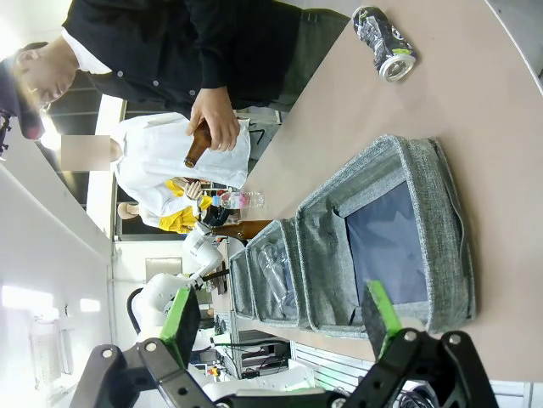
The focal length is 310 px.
I need the actual distance from point [181, 200] to point [292, 371], not the on-screen one. Use centimetres. Tell me briefly. 104.0cm
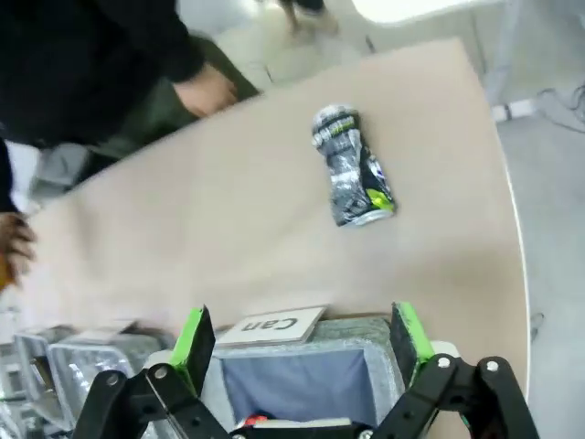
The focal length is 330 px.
I need the actual distance from point [377, 388] to point [153, 345], not the on-screen one. Use centimetres. Tell me briefly. 32.2cm
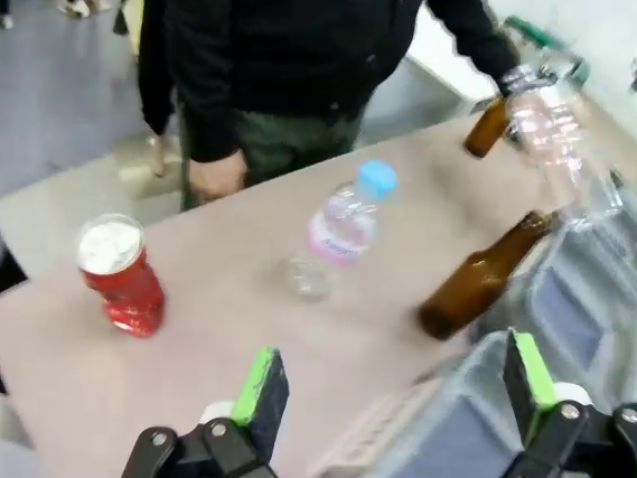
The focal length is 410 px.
I need the actual distance from point [356, 378] to point [609, 306], not the on-screen one. Use centimetres. Tell me briefly. 47.4cm
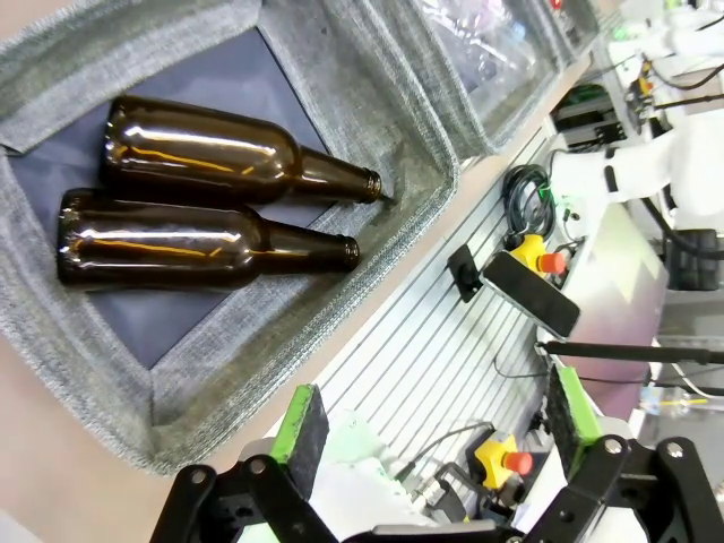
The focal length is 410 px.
I need the actual distance from point [120, 72] to point [529, 212], not the on-screen one. Use centimetres. Tell me briefly. 72.7cm
